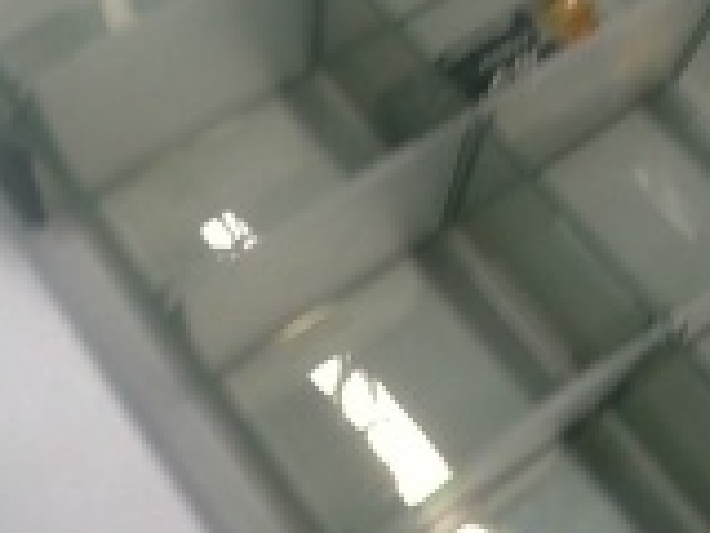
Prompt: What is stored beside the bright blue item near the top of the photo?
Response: The item there is orange, not blue.

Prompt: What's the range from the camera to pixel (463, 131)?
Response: 16.7 cm.

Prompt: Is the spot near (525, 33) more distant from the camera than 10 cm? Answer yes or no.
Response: Yes.

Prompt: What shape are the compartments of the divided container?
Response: The compartments are rectangular.

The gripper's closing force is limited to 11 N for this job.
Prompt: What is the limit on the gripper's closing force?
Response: The closing force is limited to 11 N.

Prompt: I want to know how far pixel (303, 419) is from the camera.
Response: 18.5 cm.

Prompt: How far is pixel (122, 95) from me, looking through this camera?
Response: 18.4 cm.

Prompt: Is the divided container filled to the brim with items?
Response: No, most of the compartments in view look empty.

